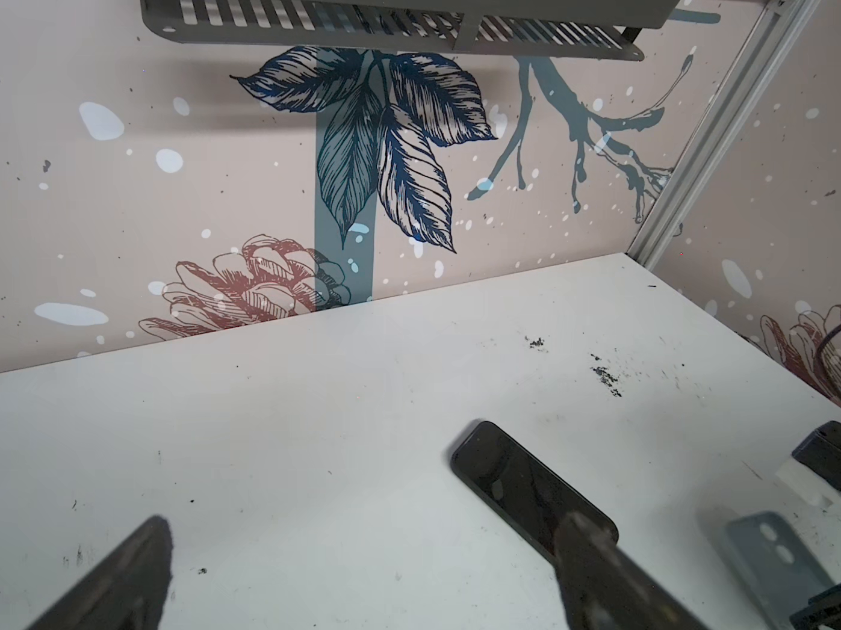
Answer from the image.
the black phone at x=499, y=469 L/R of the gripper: right
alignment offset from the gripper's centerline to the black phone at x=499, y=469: 14.0 centimeters to the right / 23.3 centimeters down
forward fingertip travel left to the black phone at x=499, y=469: 22.7 centimeters
